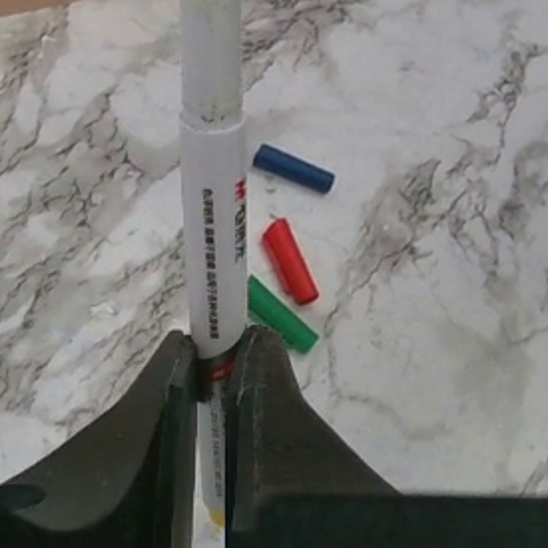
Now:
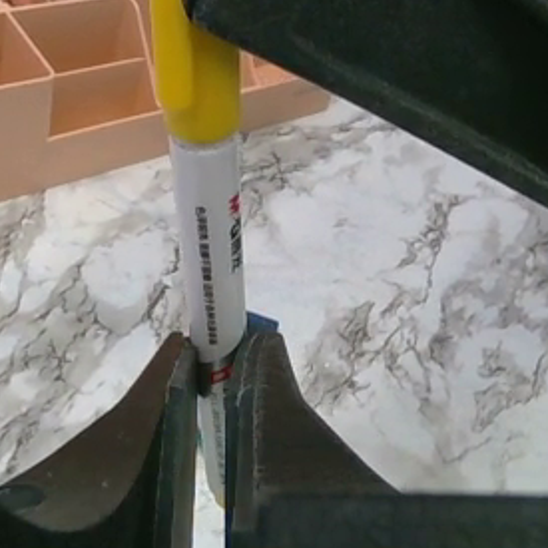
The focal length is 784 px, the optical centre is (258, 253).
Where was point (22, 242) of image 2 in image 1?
[42, 62]
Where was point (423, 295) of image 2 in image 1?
[494, 156]
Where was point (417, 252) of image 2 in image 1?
[489, 106]
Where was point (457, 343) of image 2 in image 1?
[529, 213]
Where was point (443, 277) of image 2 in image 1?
[517, 137]
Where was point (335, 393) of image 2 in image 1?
[394, 259]
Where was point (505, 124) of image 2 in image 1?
moved
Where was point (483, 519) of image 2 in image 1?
on the gripper
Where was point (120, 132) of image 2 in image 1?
out of view
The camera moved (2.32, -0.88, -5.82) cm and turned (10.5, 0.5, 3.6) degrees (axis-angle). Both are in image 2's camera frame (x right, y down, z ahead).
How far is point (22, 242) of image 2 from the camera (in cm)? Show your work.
Same point in image 1: (42, 62)
Lens distortion: small
Without the rotation = (42, 62) rotated by (-10.5, -0.5, -3.6) degrees = (33, 223)
Parallax in y = 223 - 242 = -19 px
Pixels from centre = 223 - 253 = -30 px
Depth = (focal length × move down - pixels from centre × move ahead) / parallax = (784 × (-0.88) - (-30) × (-5.82)) / (-19) = (-689.92 - 174.6) / (-19) = -864.52 / (-19) = 45.5 cm
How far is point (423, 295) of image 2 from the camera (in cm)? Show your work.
Same point in image 1: (494, 156)
Lens distortion: small
Without the rotation = (494, 156) rotated by (-10.5, -0.5, -3.6) degrees = (483, 286)
Parallax in x = 483 - 423 = 60 px
Pixels from centre = 483 - 258 = 225 px
Depth = (focal length × move right - pixels from centre × move ahead) / parallax = (784 × 2.32 - 225 × (-5.82)) / 60 = (1818.88 - (-1309.5)) / 60 = 3128.38 / 60 = 52.1 cm
